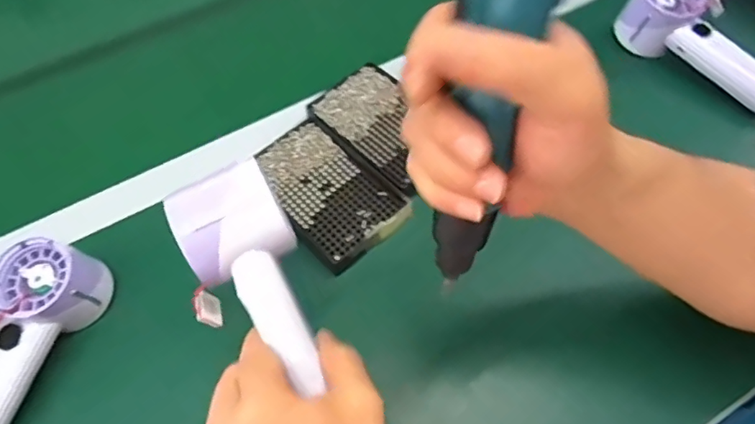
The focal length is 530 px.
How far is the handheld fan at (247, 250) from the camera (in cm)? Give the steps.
Edge pixels: (207, 177), (316, 395)
Real size ≈ 15.1 cm
Size in the image = sqrt((316 - 207)^2 + (395 - 177)^2) = 244 px
Distance = focal length * real size / size in the image = 530 * 15.1 / 244 = 32.8 cm
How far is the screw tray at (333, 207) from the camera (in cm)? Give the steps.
Edge pixels: (276, 139), (376, 245)
Real size ≈ 13.1 cm
Size in the image = sqrt((376 - 276)^2 + (245 - 139)^2) = 146 px
Distance = focal length * real size / size in the image = 530 * 13.1 / 146 = 47.6 cm
